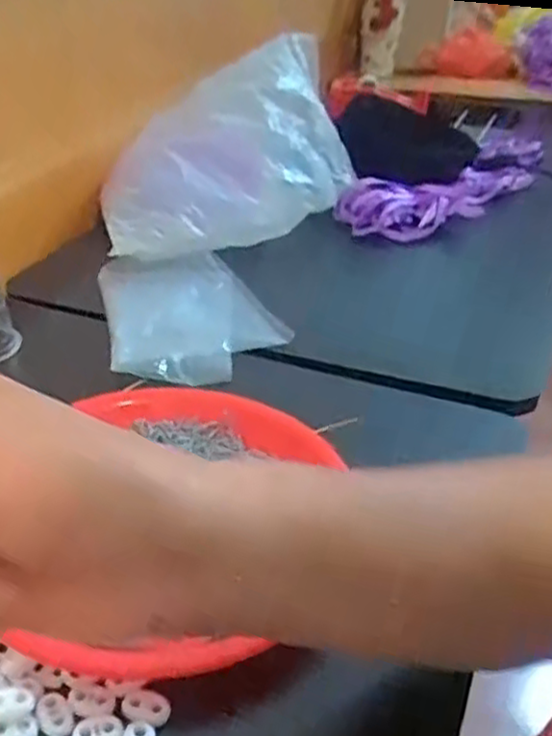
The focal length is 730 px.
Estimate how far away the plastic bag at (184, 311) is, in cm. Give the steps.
Endpoints: (108, 333), (294, 333)
Real span ≈ 15.9 cm
Apparent span = 294 − 108 = 186 px
Depth = focal length × real span / apparent span = 730 × 15.9 / 186 = 62.4 cm
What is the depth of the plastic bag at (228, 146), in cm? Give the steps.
Endpoints: (101, 212), (343, 144)
Real span ≈ 24.9 cm
Apparent span = √((343 − 101)² + (212 − 144)²) = 251 px
Depth = focal length × real span / apparent span = 730 × 24.9 / 251 = 72.4 cm
